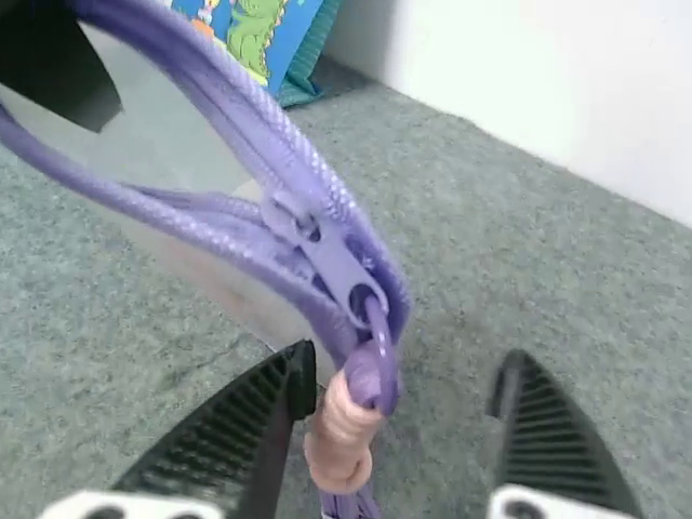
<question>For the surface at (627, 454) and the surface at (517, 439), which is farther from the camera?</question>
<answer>The surface at (627, 454) is further.</answer>
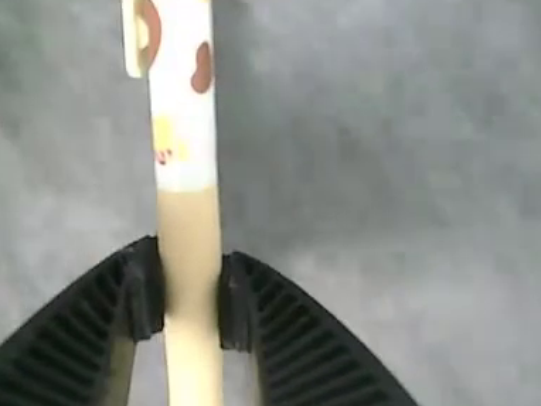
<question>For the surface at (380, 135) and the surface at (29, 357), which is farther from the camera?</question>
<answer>The surface at (380, 135) is further.</answer>
